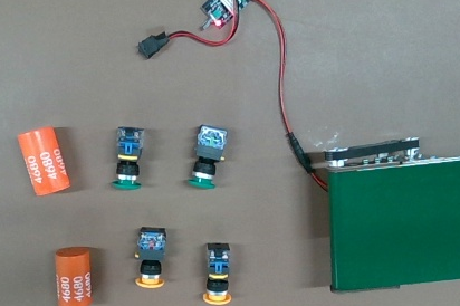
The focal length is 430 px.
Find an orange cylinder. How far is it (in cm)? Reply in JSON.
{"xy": [44, 163], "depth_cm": 54.1}
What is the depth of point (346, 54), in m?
0.540
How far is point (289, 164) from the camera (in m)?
0.572
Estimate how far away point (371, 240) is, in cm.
52.1
